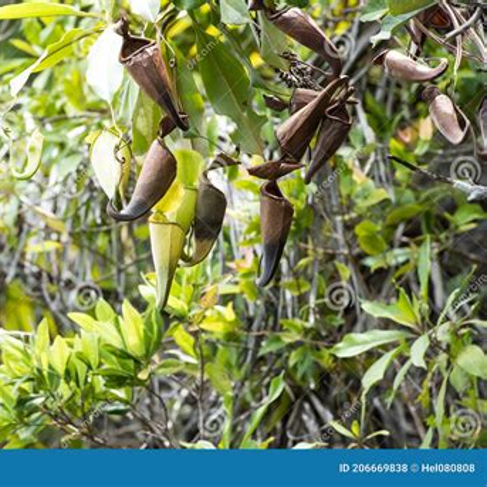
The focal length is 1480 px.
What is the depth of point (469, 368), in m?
2.150
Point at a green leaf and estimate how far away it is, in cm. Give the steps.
Position in the image: (230, 91)
Endpoints: (200, 31), (259, 154)
Span in the image = sqrt((259 - 200)^2 + (154 - 31)^2) = 136 px
Actual span ≈ 16.1 cm
Depth = focal length * actual span / span in the image = 1480 * 16.1 / 136 = 175.2 cm
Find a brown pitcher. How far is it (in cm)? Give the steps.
Position in the image: (149, 73)
Endpoints: (119, 23), (185, 129)
Span in the image = sqrt((185 - 119)^2 + (129 - 23)^2) = 125 px
Actual span ≈ 13.1 cm
Depth = focal length * actual span / span in the image = 1480 * 13.1 / 125 = 155.1 cm
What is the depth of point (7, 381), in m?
2.241
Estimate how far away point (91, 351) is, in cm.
220.9
